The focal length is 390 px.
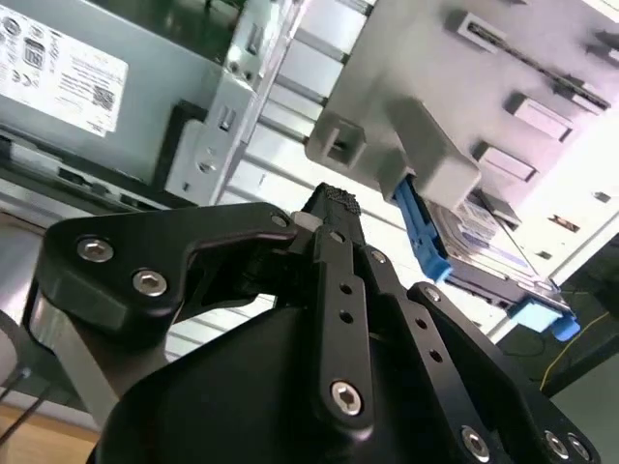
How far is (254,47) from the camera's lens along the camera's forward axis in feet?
0.535

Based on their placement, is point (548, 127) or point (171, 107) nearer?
point (171, 107)

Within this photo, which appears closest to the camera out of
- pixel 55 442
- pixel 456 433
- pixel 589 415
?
pixel 456 433

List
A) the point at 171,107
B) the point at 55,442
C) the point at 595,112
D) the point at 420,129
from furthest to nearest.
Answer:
the point at 55,442
the point at 595,112
the point at 420,129
the point at 171,107

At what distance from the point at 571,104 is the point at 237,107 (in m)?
0.300

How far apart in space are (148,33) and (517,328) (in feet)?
5.704

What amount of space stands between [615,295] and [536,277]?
4.856ft

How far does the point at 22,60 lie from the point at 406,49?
261 mm

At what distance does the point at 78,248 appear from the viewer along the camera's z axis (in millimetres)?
71

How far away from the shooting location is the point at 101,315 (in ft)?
0.217

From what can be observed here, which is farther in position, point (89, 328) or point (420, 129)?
point (420, 129)

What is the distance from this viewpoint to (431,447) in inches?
2.59

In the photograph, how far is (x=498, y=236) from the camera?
11.88 inches

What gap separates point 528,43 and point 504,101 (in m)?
0.046

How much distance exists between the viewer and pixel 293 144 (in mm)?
365

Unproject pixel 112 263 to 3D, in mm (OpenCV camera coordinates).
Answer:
(-36, 6, 71)

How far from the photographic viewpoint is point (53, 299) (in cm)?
6.8

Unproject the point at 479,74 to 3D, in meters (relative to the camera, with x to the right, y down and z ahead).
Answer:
(0.143, -0.129, 0.317)

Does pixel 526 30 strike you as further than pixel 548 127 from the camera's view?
No

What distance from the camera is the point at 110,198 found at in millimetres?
210

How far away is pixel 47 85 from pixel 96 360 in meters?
0.181

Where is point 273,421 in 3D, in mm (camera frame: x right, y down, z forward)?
(-6, 31, 62)

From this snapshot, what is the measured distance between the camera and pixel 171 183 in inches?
7.89
